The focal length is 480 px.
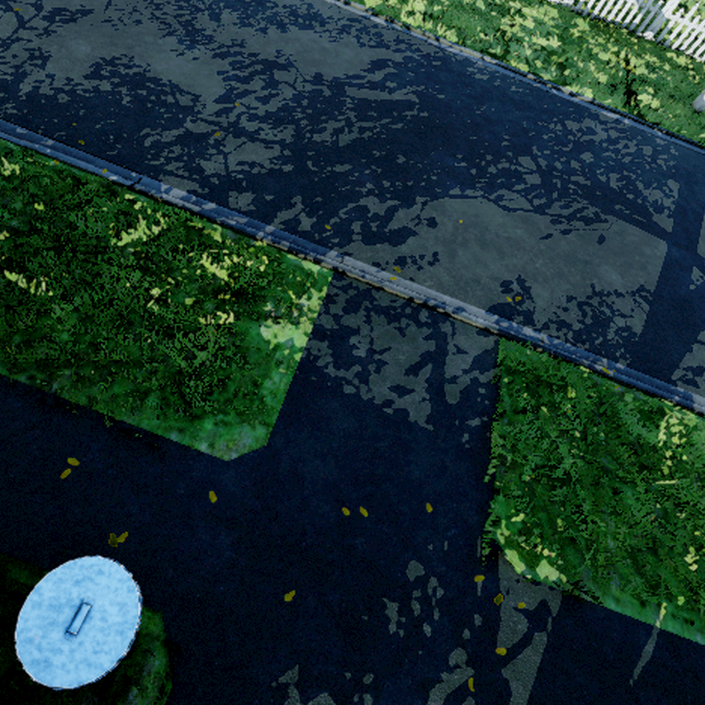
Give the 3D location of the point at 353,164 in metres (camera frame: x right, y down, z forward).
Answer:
(0.00, -2.86, 7.18)

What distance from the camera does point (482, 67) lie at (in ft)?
32.6

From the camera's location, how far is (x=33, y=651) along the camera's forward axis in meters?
2.68

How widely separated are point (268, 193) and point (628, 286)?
551 centimetres

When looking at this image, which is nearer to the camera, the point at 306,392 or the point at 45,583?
the point at 45,583

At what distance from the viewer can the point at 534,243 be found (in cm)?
740

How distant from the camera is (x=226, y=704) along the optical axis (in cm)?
354

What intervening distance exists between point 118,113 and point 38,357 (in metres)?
3.96

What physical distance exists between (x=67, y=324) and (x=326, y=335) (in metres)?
2.67

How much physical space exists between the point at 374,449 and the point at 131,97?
19.8 feet

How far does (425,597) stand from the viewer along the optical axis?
433cm

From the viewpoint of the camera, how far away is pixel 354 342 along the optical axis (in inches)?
217

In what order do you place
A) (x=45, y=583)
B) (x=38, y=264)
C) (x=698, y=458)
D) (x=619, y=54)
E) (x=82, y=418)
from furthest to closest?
(x=619, y=54) > (x=698, y=458) > (x=38, y=264) > (x=82, y=418) > (x=45, y=583)

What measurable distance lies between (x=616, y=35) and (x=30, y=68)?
43.7 feet

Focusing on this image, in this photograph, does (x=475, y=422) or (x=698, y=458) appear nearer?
(x=475, y=422)

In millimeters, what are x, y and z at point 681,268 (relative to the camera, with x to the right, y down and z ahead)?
(5275, -1377, 8091)

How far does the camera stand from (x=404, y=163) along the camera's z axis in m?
7.53

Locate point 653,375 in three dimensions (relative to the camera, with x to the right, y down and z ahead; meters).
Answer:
(3.96, 0.28, 6.71)

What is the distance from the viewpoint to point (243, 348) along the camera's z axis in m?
5.05

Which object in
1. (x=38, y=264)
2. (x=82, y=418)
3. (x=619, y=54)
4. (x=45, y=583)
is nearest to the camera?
(x=45, y=583)

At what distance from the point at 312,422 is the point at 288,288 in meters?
1.73

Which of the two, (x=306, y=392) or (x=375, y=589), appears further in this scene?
(x=306, y=392)

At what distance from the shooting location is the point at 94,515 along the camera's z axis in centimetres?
386
